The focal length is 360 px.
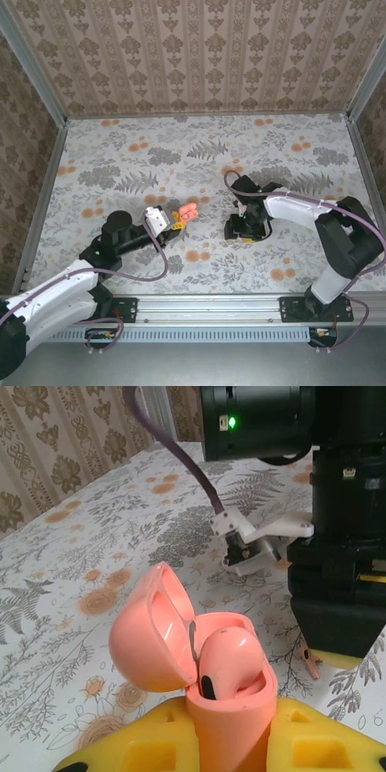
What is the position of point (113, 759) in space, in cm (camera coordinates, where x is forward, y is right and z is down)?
(6.4, -1.4, 3.2)

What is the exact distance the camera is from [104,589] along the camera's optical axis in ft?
1.416

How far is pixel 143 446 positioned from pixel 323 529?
722 mm

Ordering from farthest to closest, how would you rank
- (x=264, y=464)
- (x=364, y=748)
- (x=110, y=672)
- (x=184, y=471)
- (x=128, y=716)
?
(x=184, y=471) → (x=264, y=464) → (x=110, y=672) → (x=128, y=716) → (x=364, y=748)

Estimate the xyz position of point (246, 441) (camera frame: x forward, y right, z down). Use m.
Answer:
(0.199, 0.030, -0.076)

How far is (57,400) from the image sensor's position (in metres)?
0.670

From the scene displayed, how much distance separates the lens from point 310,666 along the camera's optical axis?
0.280m

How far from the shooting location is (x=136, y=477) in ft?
2.278

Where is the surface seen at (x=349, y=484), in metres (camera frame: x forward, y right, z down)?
(0.205, 0.093, -0.056)

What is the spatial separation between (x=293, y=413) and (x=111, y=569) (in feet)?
1.060

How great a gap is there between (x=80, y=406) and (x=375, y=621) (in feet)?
2.288

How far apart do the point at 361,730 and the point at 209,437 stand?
21.7 cm

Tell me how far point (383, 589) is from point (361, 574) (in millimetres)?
16

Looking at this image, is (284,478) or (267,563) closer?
(267,563)

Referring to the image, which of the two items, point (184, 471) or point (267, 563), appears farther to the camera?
point (184, 471)

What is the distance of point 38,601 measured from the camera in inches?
17.34

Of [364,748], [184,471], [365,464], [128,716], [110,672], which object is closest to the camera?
[364,748]

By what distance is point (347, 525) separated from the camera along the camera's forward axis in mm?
215

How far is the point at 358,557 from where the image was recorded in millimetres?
197

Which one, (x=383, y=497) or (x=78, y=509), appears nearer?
(x=383, y=497)

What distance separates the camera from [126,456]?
828 mm

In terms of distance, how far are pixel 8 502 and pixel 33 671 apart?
1.271 feet

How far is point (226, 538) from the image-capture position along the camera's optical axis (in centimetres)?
26.8
